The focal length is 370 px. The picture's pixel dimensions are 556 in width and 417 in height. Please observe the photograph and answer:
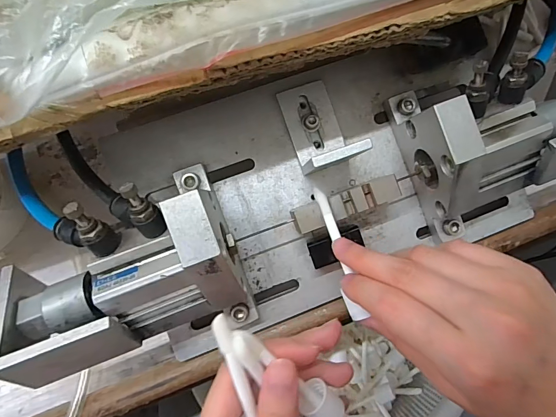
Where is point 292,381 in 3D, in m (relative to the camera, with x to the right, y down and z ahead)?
(0.007, 0.080, 0.179)

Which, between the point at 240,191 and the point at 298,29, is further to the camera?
the point at 240,191

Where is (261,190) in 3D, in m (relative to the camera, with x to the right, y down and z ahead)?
(-0.011, -0.013, 0.261)

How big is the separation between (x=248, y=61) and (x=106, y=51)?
63 mm

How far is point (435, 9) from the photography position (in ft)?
0.597

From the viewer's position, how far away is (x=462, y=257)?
18.4 cm

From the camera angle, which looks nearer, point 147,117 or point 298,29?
point 298,29

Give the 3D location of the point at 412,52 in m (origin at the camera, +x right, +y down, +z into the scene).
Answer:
(0.099, -0.115, 0.258)

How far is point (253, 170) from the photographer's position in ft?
0.855

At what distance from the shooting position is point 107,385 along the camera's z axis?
10.80 inches

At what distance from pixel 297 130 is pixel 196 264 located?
0.116 m

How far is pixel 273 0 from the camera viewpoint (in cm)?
16.8

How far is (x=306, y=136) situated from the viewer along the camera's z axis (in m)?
0.255

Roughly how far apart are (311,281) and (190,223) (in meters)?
0.108

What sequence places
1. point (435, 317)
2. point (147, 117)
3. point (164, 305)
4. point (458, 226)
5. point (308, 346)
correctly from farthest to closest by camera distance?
point (147, 117), point (458, 226), point (164, 305), point (308, 346), point (435, 317)

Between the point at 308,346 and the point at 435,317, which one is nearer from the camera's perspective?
the point at 435,317

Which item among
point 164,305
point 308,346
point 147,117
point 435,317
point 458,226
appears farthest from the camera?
point 147,117

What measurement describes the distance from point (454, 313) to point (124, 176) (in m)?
0.220

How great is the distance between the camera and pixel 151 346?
0.929ft

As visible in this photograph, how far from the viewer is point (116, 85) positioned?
0.170 m

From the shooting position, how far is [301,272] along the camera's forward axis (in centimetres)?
26.4

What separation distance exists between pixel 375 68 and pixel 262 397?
8.74 inches

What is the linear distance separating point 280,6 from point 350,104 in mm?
109
